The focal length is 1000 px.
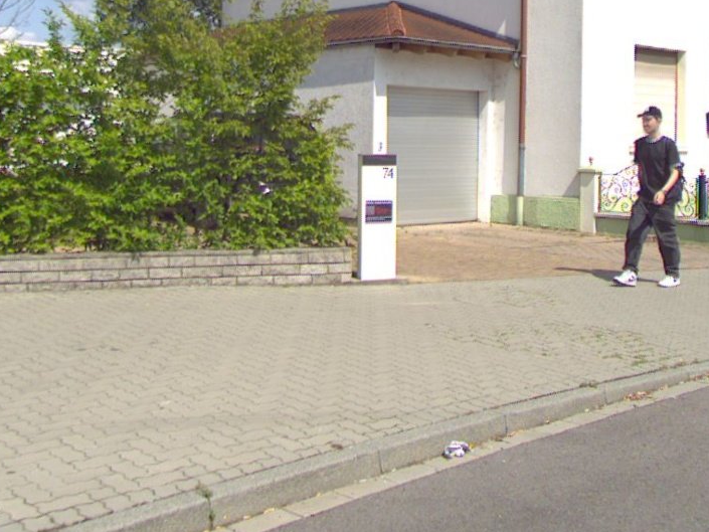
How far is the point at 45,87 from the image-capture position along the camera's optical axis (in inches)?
327

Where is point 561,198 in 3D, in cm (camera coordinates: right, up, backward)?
(323, 104, -1583)

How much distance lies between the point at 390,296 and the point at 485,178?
8.37 metres

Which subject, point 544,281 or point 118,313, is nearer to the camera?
point 118,313

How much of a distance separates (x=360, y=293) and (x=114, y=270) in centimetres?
216

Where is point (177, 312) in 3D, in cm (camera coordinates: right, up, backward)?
(-134, -33, -754)

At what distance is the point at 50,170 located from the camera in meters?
8.44

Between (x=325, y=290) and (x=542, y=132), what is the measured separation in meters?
8.18

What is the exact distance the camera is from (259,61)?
29.8 feet

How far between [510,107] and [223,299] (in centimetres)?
947

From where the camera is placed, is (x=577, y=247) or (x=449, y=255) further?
(x=577, y=247)

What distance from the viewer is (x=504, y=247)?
12893 mm

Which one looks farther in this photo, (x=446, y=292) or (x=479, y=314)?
(x=446, y=292)

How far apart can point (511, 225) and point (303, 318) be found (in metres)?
9.05

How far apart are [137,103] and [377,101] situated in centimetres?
666

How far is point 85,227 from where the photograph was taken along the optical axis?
8712 mm

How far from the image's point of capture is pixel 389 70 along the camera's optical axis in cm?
1491

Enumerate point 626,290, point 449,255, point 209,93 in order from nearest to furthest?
point 209,93 < point 626,290 < point 449,255

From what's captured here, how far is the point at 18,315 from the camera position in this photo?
23.7 ft

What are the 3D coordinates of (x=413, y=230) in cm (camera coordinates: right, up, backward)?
(85, 50, -1453)

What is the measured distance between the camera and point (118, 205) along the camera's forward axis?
874 cm

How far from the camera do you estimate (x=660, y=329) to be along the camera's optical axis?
8.06 meters

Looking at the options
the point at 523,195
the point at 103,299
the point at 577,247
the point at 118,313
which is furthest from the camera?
the point at 523,195
